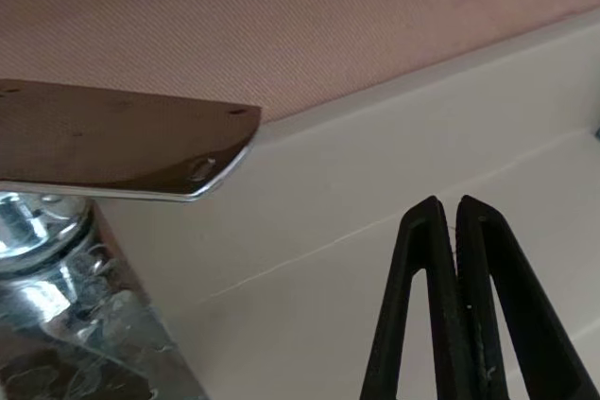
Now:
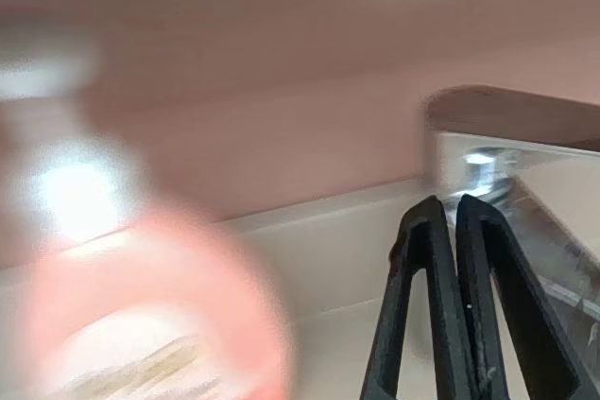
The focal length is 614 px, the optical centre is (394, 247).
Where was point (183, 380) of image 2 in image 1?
out of view
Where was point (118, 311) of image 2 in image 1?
out of view
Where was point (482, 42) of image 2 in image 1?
[66, 2]
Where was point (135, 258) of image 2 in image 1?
out of view
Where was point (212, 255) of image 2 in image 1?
out of view
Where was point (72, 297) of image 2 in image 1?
out of view
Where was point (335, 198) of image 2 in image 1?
out of view
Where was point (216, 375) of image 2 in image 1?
out of view
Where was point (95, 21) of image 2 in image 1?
out of view
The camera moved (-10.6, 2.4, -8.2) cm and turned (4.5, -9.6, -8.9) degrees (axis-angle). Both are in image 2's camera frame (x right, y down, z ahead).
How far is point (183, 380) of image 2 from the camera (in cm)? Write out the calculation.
In image 1: out of view, so can't triangulate
Estimated depth ≈ 26.4 cm
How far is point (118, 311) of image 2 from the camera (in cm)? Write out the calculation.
In image 1: out of view, so can't triangulate
Estimated depth ≈ 22.8 cm
